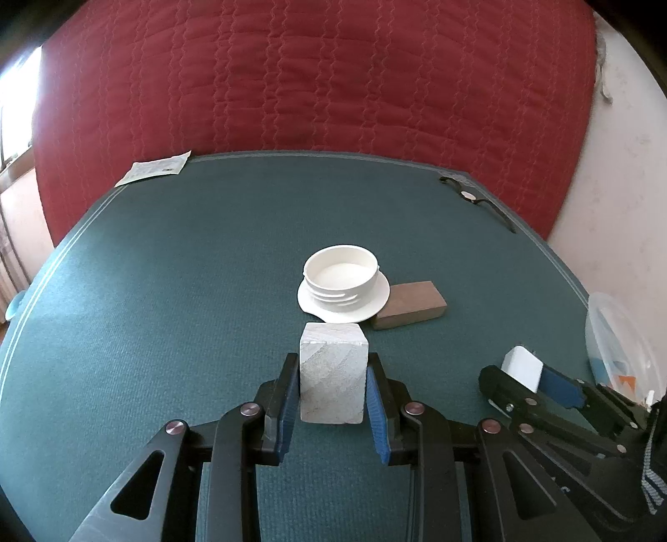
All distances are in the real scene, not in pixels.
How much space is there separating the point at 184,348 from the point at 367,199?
0.275 m

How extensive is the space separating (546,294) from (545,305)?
29 millimetres

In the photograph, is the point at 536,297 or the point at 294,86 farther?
the point at 294,86

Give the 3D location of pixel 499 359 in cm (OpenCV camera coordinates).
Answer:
(12.7, 5.1, 16.5)

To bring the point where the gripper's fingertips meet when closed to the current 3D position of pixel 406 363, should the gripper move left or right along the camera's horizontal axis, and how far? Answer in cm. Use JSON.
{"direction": "right", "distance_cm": 4.6}

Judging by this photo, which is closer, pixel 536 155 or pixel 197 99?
pixel 197 99

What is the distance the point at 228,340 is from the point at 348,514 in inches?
4.86

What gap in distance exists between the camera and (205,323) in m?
0.159

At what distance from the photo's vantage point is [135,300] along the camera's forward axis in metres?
0.161

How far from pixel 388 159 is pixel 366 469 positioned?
52.9cm

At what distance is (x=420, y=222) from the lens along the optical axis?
0.967ft

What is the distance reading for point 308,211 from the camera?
0.913 ft

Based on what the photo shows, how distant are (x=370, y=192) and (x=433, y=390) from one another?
10.91 inches

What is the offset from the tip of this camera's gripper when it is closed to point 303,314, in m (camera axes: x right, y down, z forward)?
(-0.021, -0.020, 0.045)

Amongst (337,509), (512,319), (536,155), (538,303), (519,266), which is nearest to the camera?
(337,509)

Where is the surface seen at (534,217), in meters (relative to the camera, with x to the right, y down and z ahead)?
(0.662, -0.253, 0.639)

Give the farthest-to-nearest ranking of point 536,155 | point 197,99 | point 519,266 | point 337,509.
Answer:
point 536,155 → point 197,99 → point 519,266 → point 337,509

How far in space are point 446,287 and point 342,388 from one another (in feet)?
0.498

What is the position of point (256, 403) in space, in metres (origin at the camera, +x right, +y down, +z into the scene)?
(-0.026, 0.037, 0.078)

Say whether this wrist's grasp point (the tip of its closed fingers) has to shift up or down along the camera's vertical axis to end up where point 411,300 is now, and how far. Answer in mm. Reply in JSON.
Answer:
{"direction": "up", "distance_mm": 30}

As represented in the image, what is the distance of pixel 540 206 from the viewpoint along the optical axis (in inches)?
24.12

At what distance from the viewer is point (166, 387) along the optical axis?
0.122m

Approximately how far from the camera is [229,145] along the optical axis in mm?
420

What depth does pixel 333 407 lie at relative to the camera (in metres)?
0.109

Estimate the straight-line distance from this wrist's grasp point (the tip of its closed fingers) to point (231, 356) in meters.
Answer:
0.065

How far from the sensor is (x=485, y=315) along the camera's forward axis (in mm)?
197

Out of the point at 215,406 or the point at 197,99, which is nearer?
the point at 215,406
